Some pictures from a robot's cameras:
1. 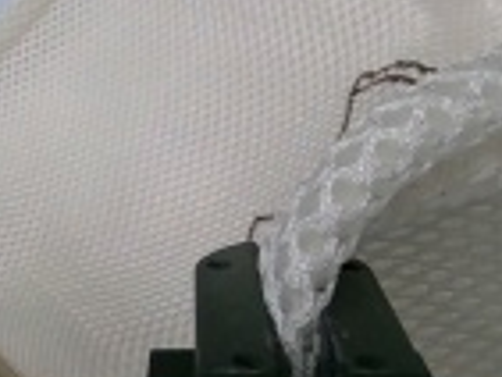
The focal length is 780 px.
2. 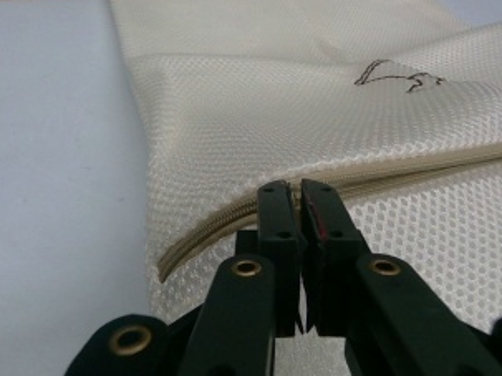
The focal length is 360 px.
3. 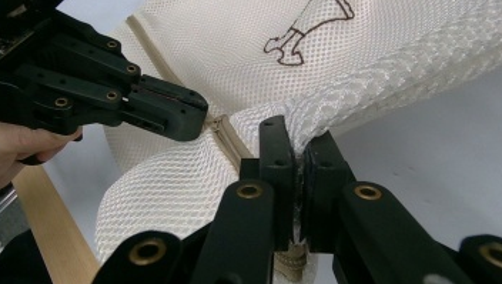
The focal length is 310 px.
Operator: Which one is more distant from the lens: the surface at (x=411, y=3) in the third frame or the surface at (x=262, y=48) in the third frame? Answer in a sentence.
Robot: For the surface at (x=411, y=3) in the third frame versus the surface at (x=262, y=48) in the third frame, the deeper object is the surface at (x=262, y=48) in the third frame.
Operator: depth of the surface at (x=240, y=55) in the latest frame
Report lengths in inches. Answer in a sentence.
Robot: The camera sees the surface at (x=240, y=55) in the latest frame at a depth of 10.6 inches.
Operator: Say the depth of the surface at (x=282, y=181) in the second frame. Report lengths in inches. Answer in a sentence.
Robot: The camera sees the surface at (x=282, y=181) in the second frame at a depth of 4.6 inches.
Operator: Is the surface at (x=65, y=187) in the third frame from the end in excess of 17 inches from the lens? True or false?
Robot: False
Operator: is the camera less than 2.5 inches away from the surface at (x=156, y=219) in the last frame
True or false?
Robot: False
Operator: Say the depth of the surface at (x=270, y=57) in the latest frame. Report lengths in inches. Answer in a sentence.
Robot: The z-distance from the camera to the surface at (x=270, y=57) in the latest frame is 9.8 inches.
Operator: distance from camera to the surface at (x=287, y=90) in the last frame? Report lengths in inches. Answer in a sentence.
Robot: The z-distance from the camera to the surface at (x=287, y=90) in the last frame is 9.1 inches.
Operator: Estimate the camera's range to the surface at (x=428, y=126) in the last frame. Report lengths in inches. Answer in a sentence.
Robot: In camera coordinates, the surface at (x=428, y=126) in the last frame has a depth of 7.8 inches.
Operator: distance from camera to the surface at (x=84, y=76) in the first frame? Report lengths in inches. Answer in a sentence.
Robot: The distance from the camera to the surface at (x=84, y=76) in the first frame is 11.9 inches.
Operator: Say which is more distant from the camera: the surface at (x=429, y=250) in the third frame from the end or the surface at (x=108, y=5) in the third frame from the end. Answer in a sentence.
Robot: Checking the surface at (x=429, y=250) in the third frame from the end against the surface at (x=108, y=5) in the third frame from the end, the farther from the camera turns out to be the surface at (x=108, y=5) in the third frame from the end.
